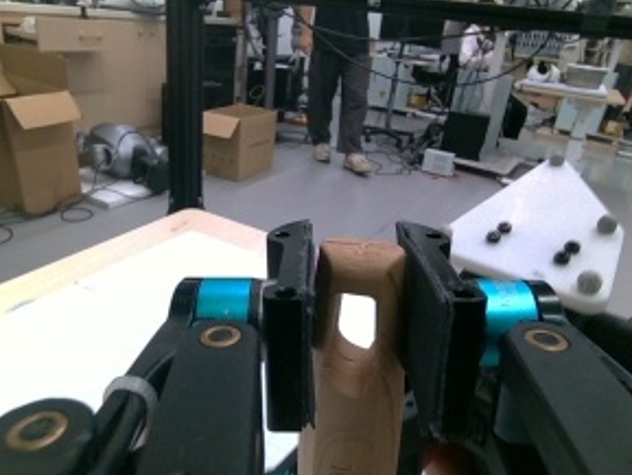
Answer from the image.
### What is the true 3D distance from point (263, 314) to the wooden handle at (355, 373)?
0.03 meters

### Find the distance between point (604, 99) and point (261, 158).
2.07 meters

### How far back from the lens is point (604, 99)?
2.83 meters

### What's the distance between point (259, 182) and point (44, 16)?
1.33 meters

